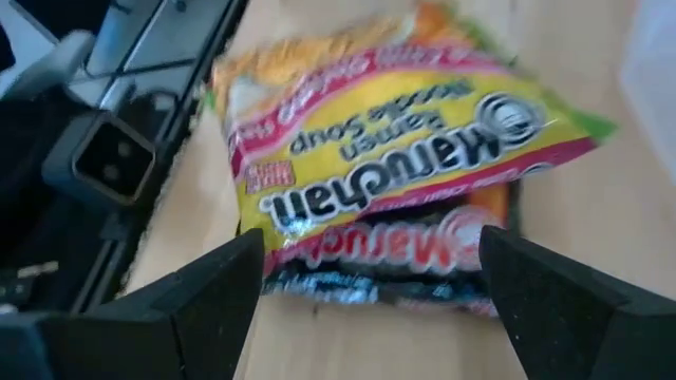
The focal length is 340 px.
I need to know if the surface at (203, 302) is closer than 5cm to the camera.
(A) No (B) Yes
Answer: A
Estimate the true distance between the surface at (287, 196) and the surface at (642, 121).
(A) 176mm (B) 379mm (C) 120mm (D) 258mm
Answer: A
